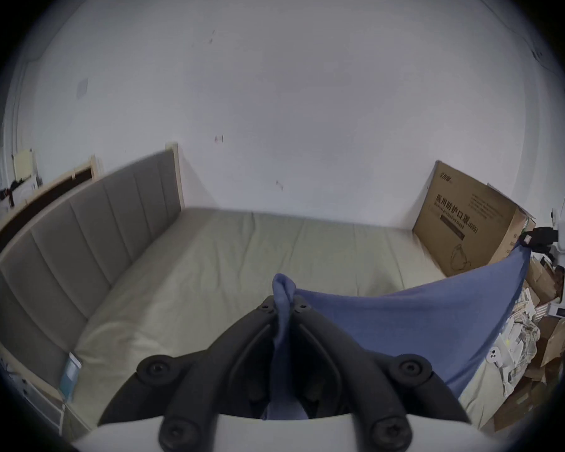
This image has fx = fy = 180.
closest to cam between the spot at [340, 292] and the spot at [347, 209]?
The spot at [340, 292].
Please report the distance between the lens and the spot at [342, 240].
829 mm.
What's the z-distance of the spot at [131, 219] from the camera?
543 mm.
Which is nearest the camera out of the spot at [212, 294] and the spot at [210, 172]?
The spot at [212, 294].
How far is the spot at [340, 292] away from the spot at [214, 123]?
933 mm.
